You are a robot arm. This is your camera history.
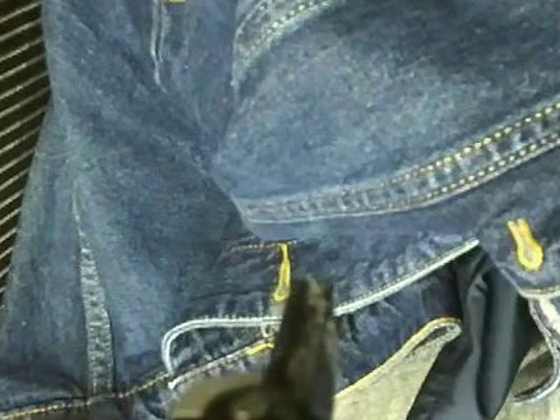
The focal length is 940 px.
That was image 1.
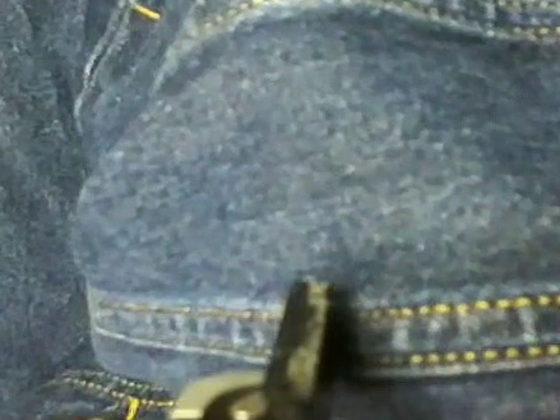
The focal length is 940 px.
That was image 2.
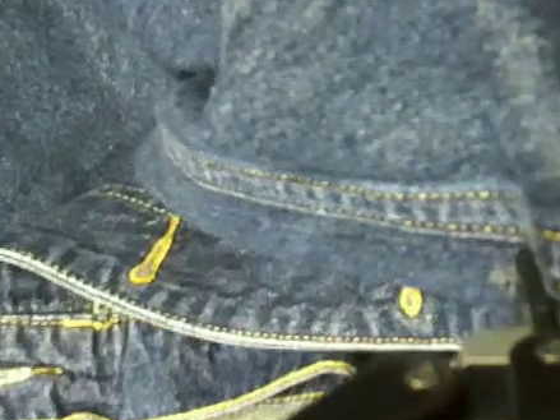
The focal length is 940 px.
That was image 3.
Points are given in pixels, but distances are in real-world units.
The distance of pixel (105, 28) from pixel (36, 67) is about 31mm.
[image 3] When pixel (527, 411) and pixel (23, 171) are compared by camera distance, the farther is pixel (23, 171).
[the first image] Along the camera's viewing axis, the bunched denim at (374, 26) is 268mm out.
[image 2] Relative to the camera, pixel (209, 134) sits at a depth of 170mm.
